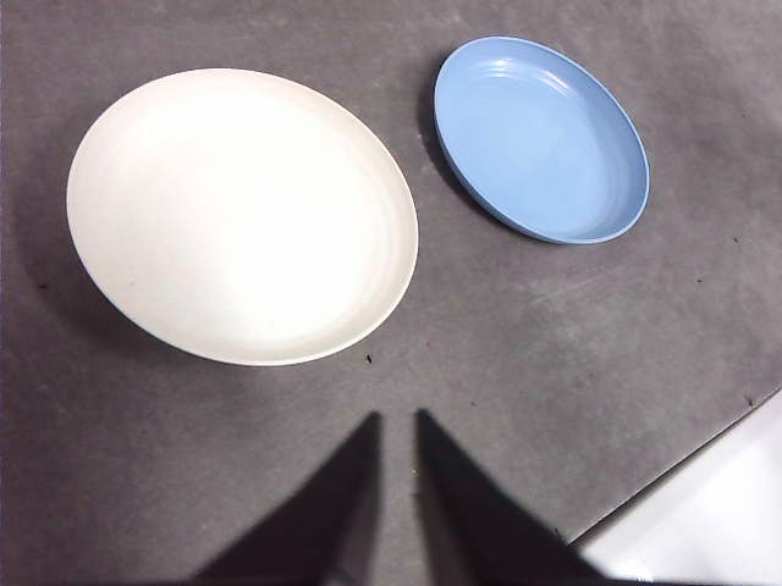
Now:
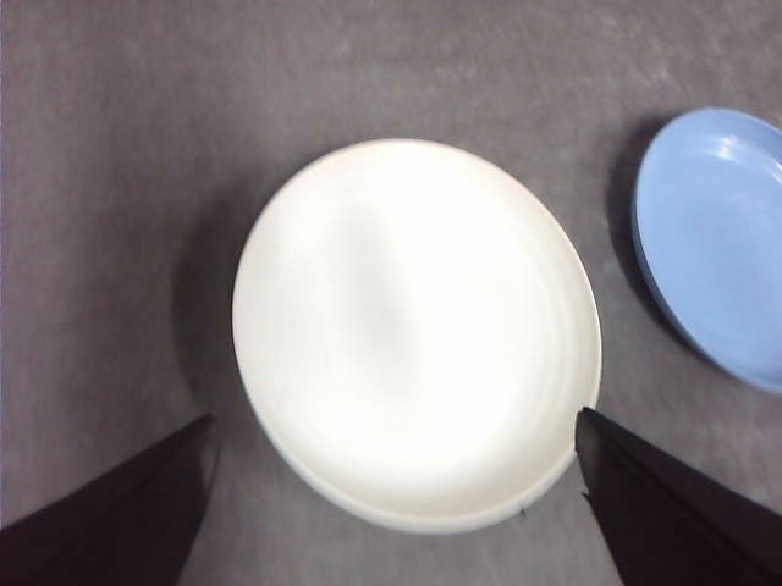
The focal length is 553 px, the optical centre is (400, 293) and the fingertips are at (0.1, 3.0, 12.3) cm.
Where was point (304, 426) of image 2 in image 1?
[157, 308]
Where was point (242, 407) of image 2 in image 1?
[93, 297]
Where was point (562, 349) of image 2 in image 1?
[387, 230]
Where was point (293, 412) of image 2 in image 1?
[144, 294]
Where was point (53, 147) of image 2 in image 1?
out of view
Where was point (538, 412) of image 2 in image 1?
[373, 279]
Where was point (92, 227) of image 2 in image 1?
out of view
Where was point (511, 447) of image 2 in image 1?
[355, 305]
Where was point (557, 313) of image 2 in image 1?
[380, 202]
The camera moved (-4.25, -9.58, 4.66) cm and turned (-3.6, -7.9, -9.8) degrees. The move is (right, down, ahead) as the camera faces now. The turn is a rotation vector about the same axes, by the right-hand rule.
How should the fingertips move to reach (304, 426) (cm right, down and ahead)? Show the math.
Match in image 1: (157, 308)
Lens distortion: small
Without the rotation = (157, 308) rotated by (3.6, 7.9, 9.8) degrees = (246, 240)
Parallax in y = 240 − 426 = -186 px
Pixels from centre = 240 − 293 = -53 px
Depth = (focal length × move down − pixels from centre × move ahead) ÷ parallax = (553 × (-9.58) − (-53) × 4.66) ÷ (-186) = (-5297.74 − (-246.98)) ÷ (-186) = -5050.76 ÷ (-186) = 27.2 cm
Right of the camera = (x − centre x) × depth ÷ focal length = (304 − 400) × 27.2 ÷ 553 = -4.7 cm
Down from the camera = (y − centre y) × depth ÷ focal length = (426 − 293) × 27.2 ÷ 553 = 6.5 cm
Offset = (right, down, depth) − fingertips = (-4.7, 6.5, 27.2) − (0.1, 3.0, 12.3) = (-4.8, 3.5, 14.9) cm
Between the fingers? no
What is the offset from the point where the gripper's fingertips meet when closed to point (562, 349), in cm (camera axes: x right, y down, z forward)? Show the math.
Match in image 1: (387, 230)
Lens distortion: small
Without the rotation = (387, 230) rotated by (3.6, 7.9, 9.8) degrees = (478, 199)
Parallax in y = 199 − 349 = -150 px
Pixels from centre = 199 − 293 = -94 px
Depth = (focal length × move down − pixels from centre × move ahead) ÷ parallax = (553 × (-9.58) − (-94) × 4.66) ÷ (-150) = (-5297.74 − (-438.04)) ÷ (-150) = -4859.7 ÷ (-150) = 32.4 cm
Right of the camera = (x − centre x) × depth ÷ focal length = (562 − 400) × 32.4 ÷ 553 = 9.5 cm
Down from the camera = (y − centre y) × depth ÷ focal length = (349 − 293) × 32.4 ÷ 553 = 3.3 cm
Offset = (right, down, depth) − fingertips = (9.5, 3.3, 32.4) − (0.1, 3.0, 12.3) = (9.4, 0.3, 20.1) cm
Between the fingers? no
